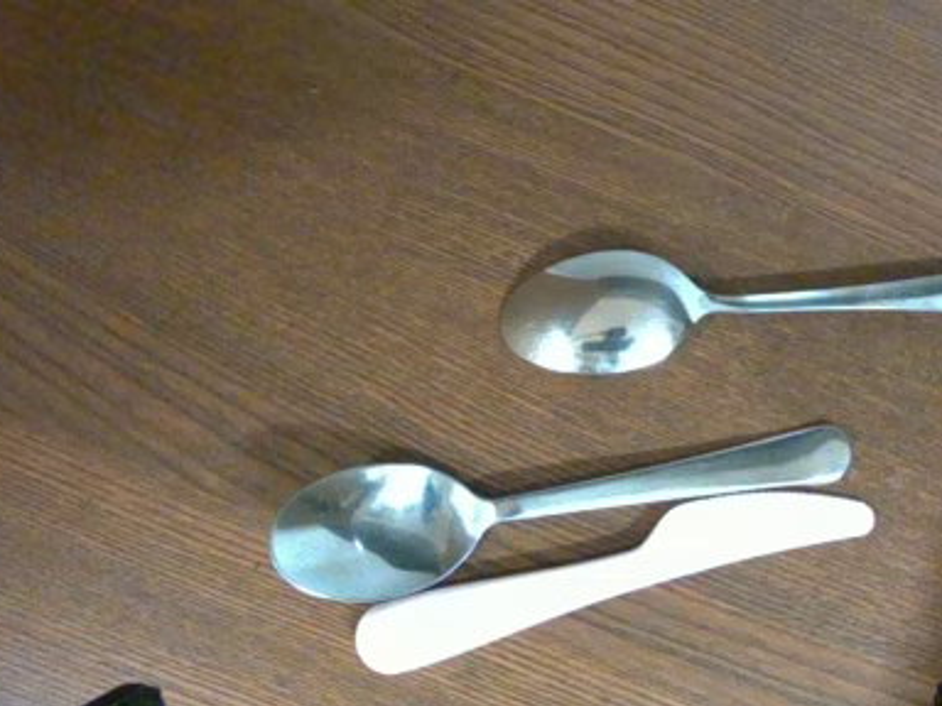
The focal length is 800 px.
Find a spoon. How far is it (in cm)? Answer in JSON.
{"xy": [381, 528], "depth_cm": 24.1}
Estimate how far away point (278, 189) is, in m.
0.272
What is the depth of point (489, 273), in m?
0.275
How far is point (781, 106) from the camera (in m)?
0.294
